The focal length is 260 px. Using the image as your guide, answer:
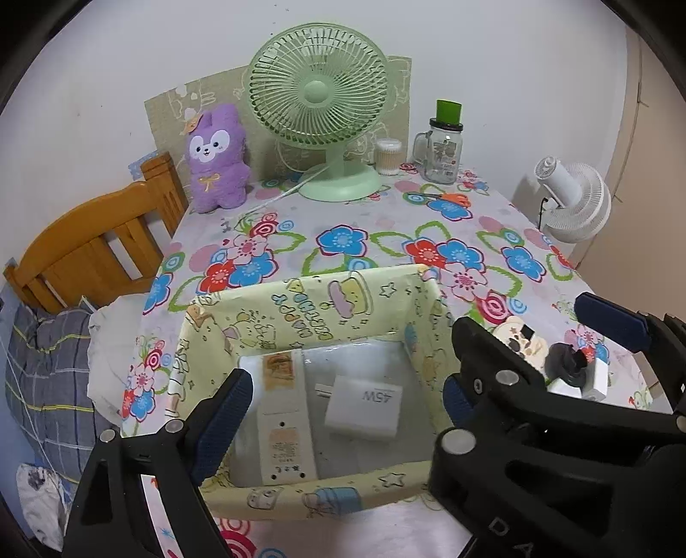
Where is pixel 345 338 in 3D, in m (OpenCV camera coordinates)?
(0.000, 0.036, 0.243)

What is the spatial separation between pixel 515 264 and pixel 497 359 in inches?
13.70

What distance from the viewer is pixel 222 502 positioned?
96mm

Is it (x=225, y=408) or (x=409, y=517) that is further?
(x=409, y=517)

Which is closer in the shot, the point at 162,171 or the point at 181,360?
the point at 181,360

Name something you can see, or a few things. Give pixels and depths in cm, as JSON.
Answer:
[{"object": "round white case", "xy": [519, 339], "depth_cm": 24.9}, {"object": "black knob", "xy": [566, 359], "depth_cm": 21.1}, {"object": "white remote control", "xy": [283, 412], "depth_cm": 19.6}, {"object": "yellow cartoon-print storage box", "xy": [313, 303], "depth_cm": 20.8}]

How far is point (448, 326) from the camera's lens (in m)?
0.165

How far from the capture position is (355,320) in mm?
227

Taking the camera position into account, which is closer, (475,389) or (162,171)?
(475,389)

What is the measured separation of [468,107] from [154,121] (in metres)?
0.758

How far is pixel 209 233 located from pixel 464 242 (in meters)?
0.435

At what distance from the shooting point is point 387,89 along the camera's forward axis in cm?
29.2

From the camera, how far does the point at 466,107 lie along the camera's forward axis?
1.613 ft

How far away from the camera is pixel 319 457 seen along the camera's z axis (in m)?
0.192

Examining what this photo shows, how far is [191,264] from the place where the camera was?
36.9cm

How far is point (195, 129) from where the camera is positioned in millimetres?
383

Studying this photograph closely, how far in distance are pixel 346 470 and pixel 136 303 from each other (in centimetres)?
50.4

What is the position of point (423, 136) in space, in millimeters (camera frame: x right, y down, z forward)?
(170, -356, 477)
